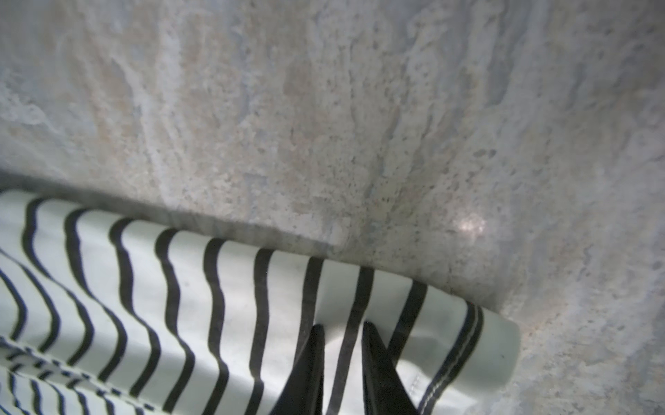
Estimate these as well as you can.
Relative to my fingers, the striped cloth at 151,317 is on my left.
